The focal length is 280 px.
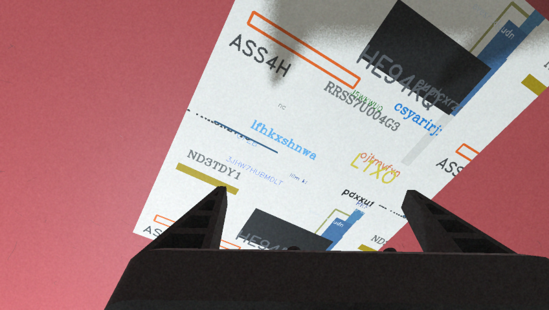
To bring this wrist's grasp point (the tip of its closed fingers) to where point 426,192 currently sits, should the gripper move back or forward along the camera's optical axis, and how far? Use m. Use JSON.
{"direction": "forward", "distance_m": 0.079}

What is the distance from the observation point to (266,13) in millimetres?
167

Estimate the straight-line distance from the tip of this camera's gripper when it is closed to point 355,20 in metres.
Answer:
0.11

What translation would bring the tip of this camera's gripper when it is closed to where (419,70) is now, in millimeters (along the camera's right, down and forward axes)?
(74, -80, 31)

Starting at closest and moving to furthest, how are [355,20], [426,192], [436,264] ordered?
[436,264], [355,20], [426,192]

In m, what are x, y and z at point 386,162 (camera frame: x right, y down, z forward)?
(0.089, 0.006, 0.217)

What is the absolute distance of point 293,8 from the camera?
16.5cm

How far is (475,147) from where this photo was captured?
212mm

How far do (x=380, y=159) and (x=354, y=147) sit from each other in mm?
25

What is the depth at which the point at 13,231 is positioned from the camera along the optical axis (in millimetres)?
247

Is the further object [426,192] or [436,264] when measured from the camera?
[426,192]

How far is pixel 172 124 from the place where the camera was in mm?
200

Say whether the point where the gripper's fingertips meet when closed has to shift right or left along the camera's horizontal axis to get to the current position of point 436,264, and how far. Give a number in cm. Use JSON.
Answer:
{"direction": "right", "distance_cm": 2.8}

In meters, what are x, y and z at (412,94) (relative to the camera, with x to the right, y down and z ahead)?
(0.096, -0.042, 0.192)

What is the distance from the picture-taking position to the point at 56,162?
0.21 metres

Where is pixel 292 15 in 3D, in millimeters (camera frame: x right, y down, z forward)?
(11, -85, 167)

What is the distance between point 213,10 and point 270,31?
3.6 cm

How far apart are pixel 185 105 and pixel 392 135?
0.15 metres

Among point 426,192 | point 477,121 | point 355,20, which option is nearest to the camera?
point 355,20

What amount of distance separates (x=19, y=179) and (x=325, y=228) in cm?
25.7

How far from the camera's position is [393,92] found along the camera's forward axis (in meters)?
0.19

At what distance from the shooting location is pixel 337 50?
0.18 meters

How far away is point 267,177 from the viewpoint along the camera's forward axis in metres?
0.22

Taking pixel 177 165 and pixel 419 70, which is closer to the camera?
pixel 419 70

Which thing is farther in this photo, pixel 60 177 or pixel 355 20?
pixel 60 177

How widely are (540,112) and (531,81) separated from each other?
0.03m

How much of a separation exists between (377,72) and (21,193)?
0.29m
